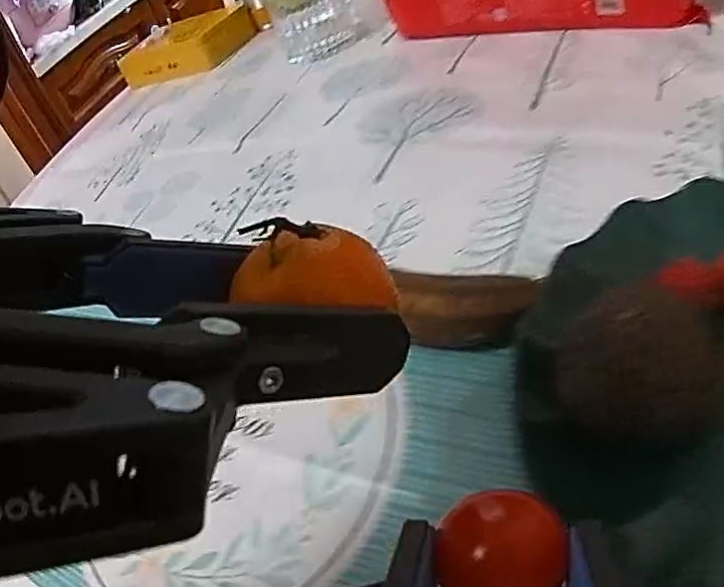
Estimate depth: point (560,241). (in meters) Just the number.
0.316

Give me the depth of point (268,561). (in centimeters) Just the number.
24.7

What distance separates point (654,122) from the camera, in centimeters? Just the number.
36.5

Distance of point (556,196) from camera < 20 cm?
no

